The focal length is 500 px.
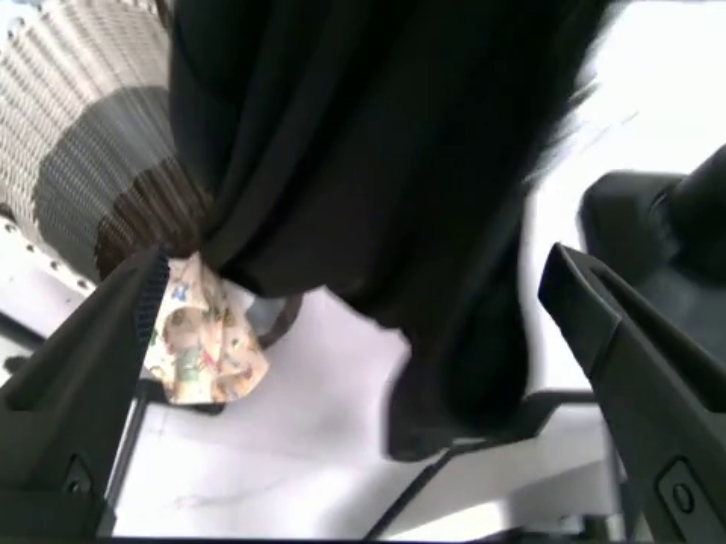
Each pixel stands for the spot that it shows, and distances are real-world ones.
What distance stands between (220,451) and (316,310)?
0.29 metres

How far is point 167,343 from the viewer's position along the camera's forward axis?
409mm

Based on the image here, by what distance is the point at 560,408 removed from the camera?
60.0 cm

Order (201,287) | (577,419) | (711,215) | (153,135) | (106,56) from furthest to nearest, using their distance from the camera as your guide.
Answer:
(153,135) → (106,56) → (577,419) → (201,287) → (711,215)

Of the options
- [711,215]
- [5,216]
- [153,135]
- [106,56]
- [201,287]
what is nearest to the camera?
[711,215]

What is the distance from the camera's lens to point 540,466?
549mm

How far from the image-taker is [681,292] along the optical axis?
35.3cm

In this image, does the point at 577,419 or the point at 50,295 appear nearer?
the point at 577,419

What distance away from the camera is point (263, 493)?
2.472 ft

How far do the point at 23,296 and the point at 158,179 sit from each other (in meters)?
0.36

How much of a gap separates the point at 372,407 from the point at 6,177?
63.2 cm

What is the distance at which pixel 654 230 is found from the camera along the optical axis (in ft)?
1.19

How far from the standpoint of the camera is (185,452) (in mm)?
780

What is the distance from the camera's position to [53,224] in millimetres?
669

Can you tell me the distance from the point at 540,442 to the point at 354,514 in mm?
328

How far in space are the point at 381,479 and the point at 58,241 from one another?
0.60 m

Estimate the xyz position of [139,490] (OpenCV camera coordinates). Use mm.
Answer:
(-356, 352, 750)

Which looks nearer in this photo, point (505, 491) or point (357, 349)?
point (505, 491)

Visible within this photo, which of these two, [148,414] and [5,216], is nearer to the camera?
[5,216]

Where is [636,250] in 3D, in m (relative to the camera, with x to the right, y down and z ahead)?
(0.194, -0.015, 0.366)

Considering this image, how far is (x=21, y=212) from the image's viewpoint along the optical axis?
594mm

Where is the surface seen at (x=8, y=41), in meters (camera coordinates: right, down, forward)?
(-0.468, -0.307, 0.604)

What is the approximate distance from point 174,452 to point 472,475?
495mm
